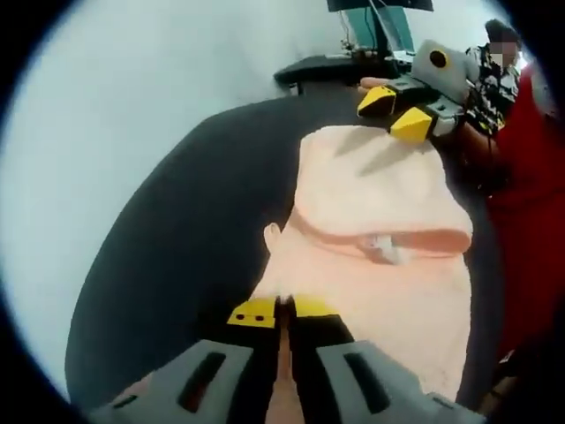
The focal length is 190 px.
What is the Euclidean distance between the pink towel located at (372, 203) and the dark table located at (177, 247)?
22.1 centimetres
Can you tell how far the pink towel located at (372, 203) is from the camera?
14.5 centimetres
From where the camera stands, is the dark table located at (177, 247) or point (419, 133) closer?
point (419, 133)
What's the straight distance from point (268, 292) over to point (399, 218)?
11.5 centimetres
